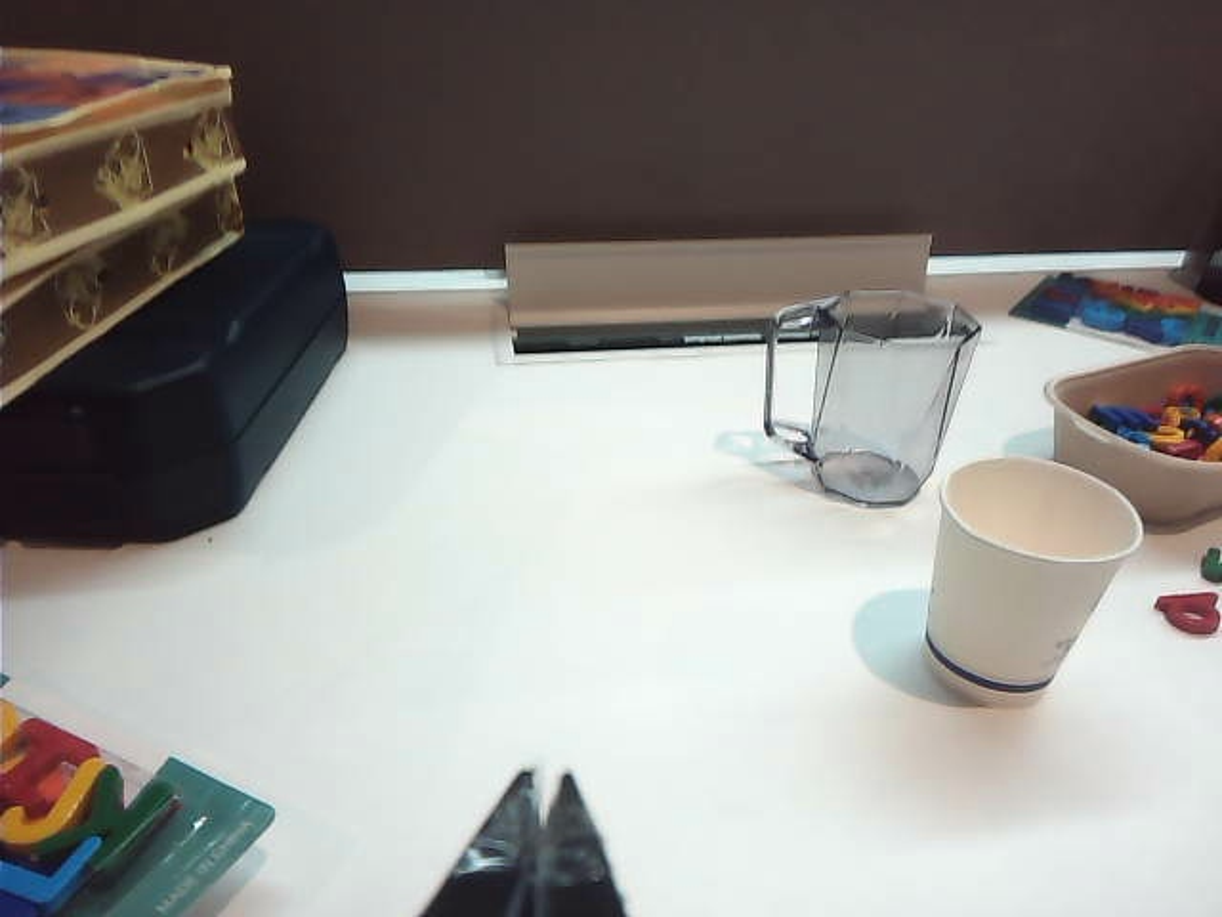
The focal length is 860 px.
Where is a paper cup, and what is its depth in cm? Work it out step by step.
Position in the image: (1037, 535)
Edge pixels: (938, 674), (1070, 469)
Size in the image = sqrt((1070 - 938)^2 + (674 - 469)^2) = 244 px
Physical size: about 10.2 cm
Distance from the camera = focal length * physical size / size in the image = 860 * 10.2 / 244 = 36.0 cm
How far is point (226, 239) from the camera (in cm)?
55.1
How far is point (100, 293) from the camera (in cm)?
44.0
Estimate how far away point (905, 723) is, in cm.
35.5
